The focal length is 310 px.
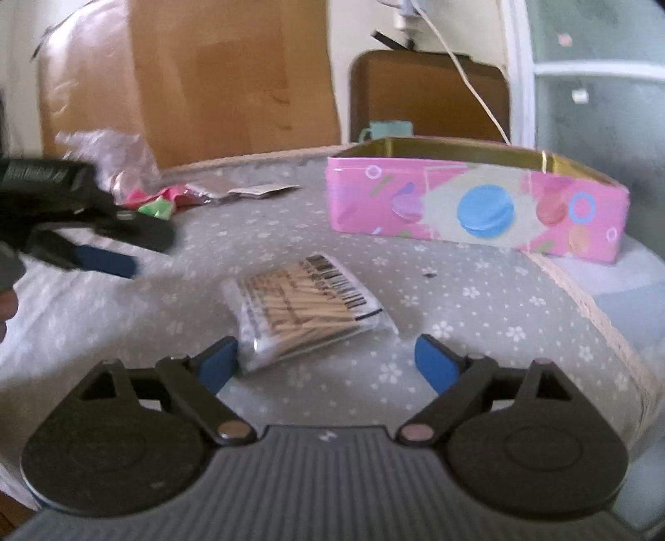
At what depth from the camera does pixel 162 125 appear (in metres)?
0.517

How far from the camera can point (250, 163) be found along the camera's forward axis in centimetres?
57.3

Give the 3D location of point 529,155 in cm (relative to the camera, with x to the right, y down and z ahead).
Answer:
(33.7, -18.6, 41.0)

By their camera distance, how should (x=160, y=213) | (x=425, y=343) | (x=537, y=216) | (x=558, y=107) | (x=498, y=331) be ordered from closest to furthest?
(x=425, y=343), (x=498, y=331), (x=537, y=216), (x=160, y=213), (x=558, y=107)

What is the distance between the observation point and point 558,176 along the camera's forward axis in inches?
7.25

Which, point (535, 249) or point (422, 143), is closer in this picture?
point (535, 249)

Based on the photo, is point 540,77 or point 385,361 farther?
point 540,77

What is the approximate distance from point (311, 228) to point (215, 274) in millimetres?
106

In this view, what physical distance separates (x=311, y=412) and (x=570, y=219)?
24.0cm

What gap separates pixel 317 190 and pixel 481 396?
40.4 cm

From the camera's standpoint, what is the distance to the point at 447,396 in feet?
0.223

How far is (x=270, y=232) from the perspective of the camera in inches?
11.46

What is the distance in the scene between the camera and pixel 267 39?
45.8cm

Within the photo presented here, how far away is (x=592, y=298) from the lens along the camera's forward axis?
0.159 m

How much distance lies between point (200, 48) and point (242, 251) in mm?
477

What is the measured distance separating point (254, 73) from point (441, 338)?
0.561 meters

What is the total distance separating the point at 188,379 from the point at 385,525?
0.204 ft

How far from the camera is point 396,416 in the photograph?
116 millimetres

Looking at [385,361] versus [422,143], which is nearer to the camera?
[385,361]

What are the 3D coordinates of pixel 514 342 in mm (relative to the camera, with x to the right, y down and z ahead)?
(101, 40, 141)

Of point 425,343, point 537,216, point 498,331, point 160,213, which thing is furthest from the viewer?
point 160,213

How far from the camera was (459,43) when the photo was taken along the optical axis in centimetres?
47.9

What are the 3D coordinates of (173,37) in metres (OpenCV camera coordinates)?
(-0.297, -0.447, 0.422)
